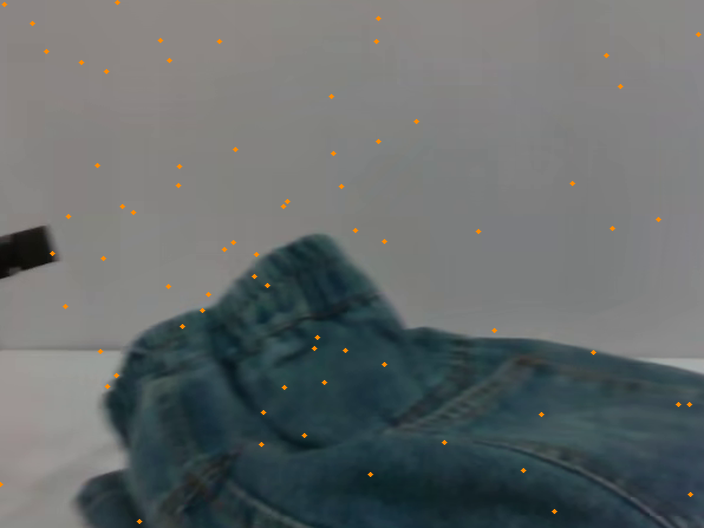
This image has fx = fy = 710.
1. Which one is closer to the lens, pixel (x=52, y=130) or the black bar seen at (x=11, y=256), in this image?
the black bar seen at (x=11, y=256)
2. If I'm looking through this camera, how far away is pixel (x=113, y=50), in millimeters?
528 millimetres
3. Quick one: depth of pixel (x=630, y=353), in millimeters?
414 millimetres
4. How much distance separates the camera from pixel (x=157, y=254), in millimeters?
583 millimetres
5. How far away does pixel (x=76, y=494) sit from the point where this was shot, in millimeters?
393 millimetres
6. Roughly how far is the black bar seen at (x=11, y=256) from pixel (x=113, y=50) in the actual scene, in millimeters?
260 millimetres
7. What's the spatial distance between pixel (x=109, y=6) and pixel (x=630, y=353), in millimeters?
419 millimetres
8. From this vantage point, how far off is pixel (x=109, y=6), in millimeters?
514 millimetres
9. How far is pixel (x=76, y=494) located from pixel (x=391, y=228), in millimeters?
242 millimetres
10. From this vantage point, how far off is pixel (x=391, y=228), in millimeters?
466 millimetres
